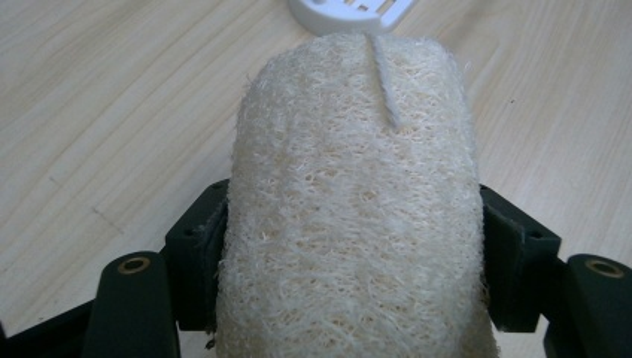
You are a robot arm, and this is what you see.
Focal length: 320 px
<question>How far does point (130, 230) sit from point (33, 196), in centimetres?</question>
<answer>4.8 cm.</answer>
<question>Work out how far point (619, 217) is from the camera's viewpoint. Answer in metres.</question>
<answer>0.144 m.</answer>
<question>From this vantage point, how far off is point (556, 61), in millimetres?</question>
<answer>175 mm.</answer>
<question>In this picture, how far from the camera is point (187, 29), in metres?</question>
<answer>0.176 m.</answer>
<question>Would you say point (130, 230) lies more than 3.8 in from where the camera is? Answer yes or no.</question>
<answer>Yes.</answer>
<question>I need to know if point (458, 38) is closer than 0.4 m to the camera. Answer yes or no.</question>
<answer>Yes.</answer>
